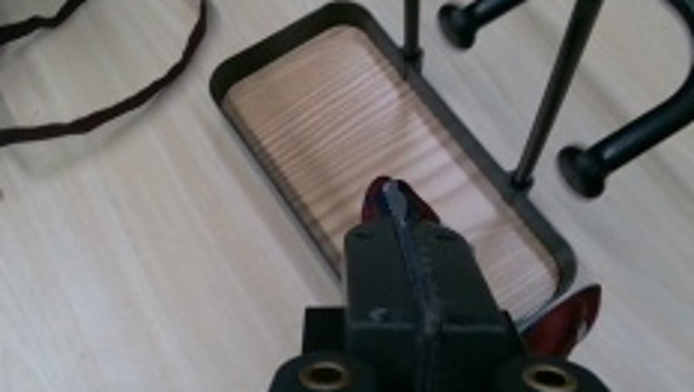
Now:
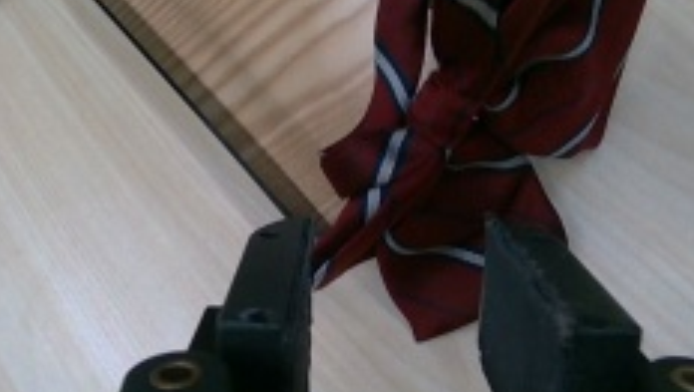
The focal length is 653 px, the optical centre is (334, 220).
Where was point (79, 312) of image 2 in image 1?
out of view
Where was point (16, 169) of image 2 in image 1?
[153, 266]
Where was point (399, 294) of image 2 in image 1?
out of view
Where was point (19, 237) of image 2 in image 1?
[151, 325]
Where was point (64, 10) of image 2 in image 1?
[206, 140]
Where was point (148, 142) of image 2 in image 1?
[267, 264]
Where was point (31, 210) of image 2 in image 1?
[163, 304]
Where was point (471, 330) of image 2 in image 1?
out of view
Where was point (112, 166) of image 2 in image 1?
[235, 278]
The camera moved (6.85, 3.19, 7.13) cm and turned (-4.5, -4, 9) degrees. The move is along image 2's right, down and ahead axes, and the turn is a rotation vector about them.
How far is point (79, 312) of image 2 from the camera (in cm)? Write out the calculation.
In image 1: out of view, so can't triangulate
Depth by eye ≈ 25.4 cm
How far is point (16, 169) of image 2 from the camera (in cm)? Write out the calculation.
In image 1: (153, 266)
Lens distortion: small
Corrected for the turn = (153, 266) rotated by (4.5, 4, -9) degrees = (207, 238)
Parallax in x = 207 − 16 = 191 px
Pixels from centre = 207 − 334 = -127 px
Depth = (focal length × move right − pixels from centre × move ahead) / parallax = (653 × 6.85 − (-127) × 7.13) / 191 = (4473.05 − (-905.51)) / 191 = 5378.56 / 191 = 28.2 cm
